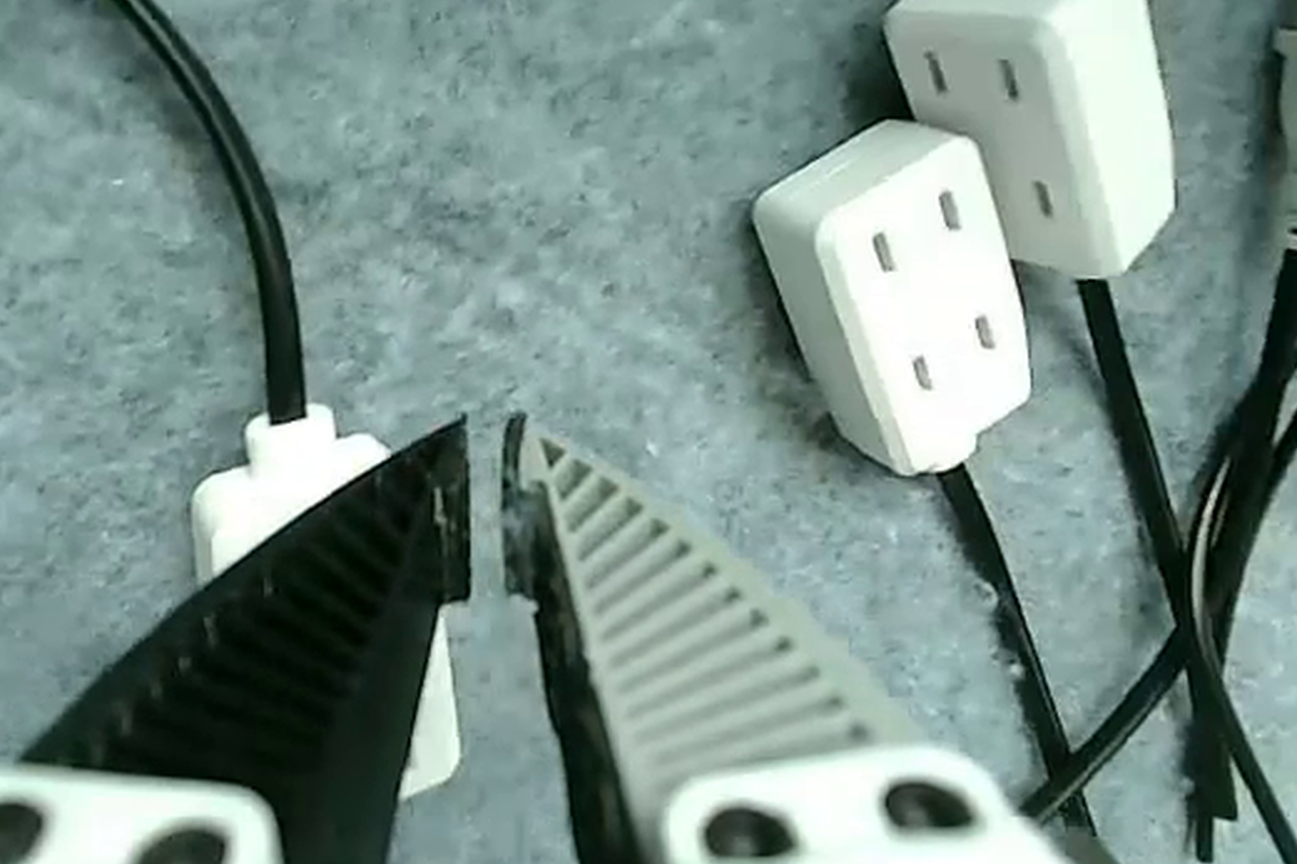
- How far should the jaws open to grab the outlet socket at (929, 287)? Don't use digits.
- thirty-three millimetres
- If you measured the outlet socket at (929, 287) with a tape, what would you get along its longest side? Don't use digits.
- fifty-three millimetres
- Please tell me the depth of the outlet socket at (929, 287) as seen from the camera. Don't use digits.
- one hundred sixty-six millimetres
